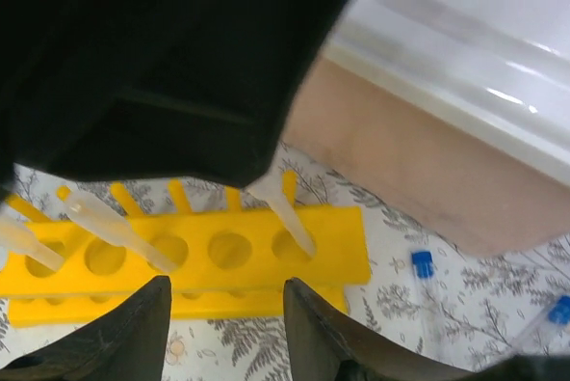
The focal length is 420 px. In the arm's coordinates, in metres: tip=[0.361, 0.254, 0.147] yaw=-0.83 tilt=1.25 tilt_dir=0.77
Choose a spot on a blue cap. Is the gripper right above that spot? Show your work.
Blue cap: pixel (565, 309)
Where the gripper would land: (247, 340)
Offset right in the image ≈ 0.201 m
Offset up in the image ≈ 0.014 m
Image right, in the arm's axes = (cos(yaw), sin(yaw)) = (cos(-0.83), sin(-0.83)) = (0.675, -0.738)
Image up, in the arm's axes = (-sin(yaw), cos(yaw)) = (0.738, 0.675)
Move = offset right × image right + offset up × image up = 0.201 × (0.675, -0.738) + 0.014 × (0.738, 0.675) = (0.146, -0.139) m
New position = tip + move = (0.361, 0.254) + (0.146, -0.139) = (0.507, 0.115) m
Length of the move = √(0.146² + (-0.139)²) = 0.202 m
Lined up (within 0.02 m)? 0.202 ≥ 0.02, so no
